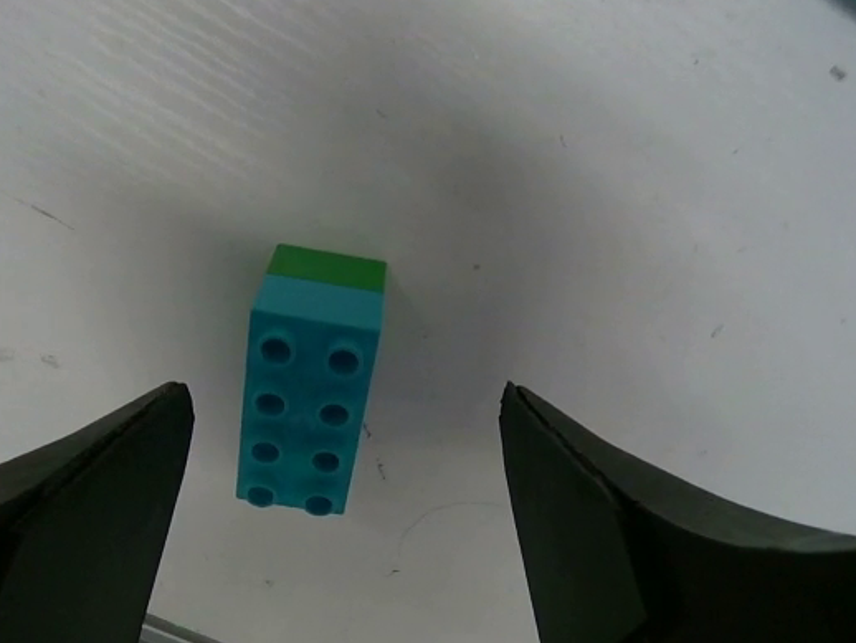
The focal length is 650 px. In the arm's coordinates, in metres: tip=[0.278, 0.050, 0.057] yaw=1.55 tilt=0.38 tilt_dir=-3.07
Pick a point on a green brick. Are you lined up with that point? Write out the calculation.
Green brick: at (293, 261)
Where the gripper would land: (347, 381)
Offset right in the image: about -0.016 m
Offset up in the image: about 0.017 m
Image right, in the arm's axes = (cos(yaw), sin(yaw)) = (cos(1.55), sin(1.55)) = (0.021, 1.000)
Image up, in the arm's axes = (-sin(yaw), cos(yaw)) = (-1.000, 0.021)
Move = offset right * image right + offset up * image up = -0.016 * (0.021, 1.000) + 0.017 * (-1.000, 0.021) = (-0.017, -0.016) m
New position = tip + move = (0.278, 0.050) + (-0.017, -0.016) = (0.261, 0.034) m
Distance to move = sqrt((-0.017)^2 + (-0.016)^2) = 0.023 m
Lined up (within 0.02 m)? 0.023 >= 0.02, so no
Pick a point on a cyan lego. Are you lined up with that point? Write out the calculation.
Cyan lego: at (314, 331)
Where the gripper would land: (347, 381)
Offset right in the image: about -0.007 m
Offset up in the image: about 0.013 m
Image right, in the arm's axes = (cos(yaw), sin(yaw)) = (cos(1.55), sin(1.55)) = (0.021, 1.000)
Image up, in the arm's axes = (-sin(yaw), cos(yaw)) = (-1.000, 0.021)
Move = offset right * image right + offset up * image up = -0.007 * (0.021, 1.000) + 0.013 * (-1.000, 0.021) = (-0.013, -0.007) m
New position = tip + move = (0.278, 0.050) + (-0.013, -0.007) = (0.265, 0.043) m
Distance to move = sqrt((-0.013)^2 + (-0.007)^2) = 0.015 m
Lined up (within 0.02 m)? 0.015 < 0.02, so yes
